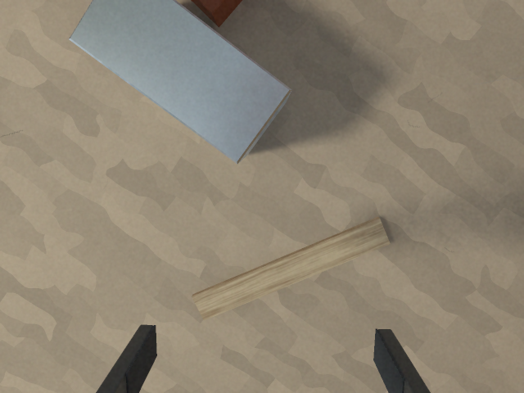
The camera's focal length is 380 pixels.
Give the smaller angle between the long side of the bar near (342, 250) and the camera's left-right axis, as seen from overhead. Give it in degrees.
24

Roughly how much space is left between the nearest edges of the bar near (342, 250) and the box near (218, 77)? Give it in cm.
6.4

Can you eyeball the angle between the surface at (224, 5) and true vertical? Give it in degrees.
1

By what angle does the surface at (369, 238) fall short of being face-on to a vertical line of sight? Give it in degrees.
0

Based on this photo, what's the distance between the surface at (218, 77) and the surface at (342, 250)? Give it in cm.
12.4

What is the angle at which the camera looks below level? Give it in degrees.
80

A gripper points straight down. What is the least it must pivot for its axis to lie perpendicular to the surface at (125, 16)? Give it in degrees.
0

